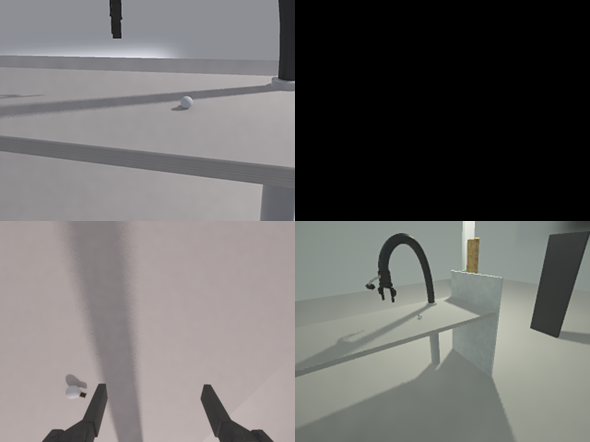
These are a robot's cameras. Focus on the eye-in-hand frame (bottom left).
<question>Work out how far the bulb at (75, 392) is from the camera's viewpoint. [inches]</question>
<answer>11.5 in</answer>
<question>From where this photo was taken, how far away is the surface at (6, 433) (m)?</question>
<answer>0.363 m</answer>
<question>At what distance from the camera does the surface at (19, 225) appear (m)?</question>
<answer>0.196 m</answer>
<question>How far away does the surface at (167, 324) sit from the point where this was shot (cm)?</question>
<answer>26.2 cm</answer>
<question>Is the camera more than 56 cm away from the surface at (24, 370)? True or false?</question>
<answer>False</answer>
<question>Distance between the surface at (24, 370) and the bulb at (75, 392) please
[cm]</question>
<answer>10.3 cm</answer>
